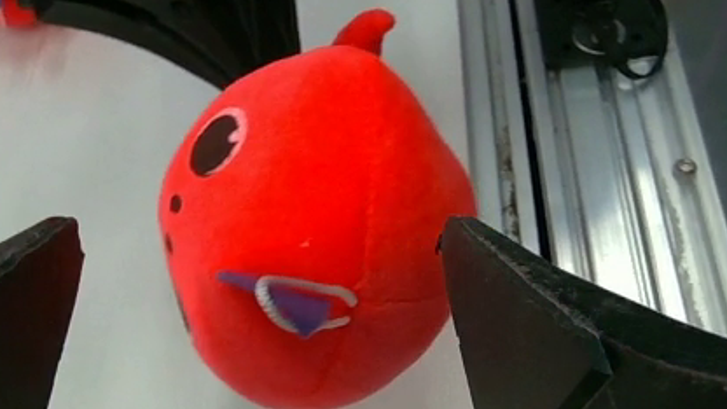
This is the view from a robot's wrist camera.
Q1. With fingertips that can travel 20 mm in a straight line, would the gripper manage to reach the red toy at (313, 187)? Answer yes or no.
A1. no

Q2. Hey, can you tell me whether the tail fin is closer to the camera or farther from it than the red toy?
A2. farther

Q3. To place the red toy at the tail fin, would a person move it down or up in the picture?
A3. up

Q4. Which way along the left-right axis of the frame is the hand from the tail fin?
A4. left

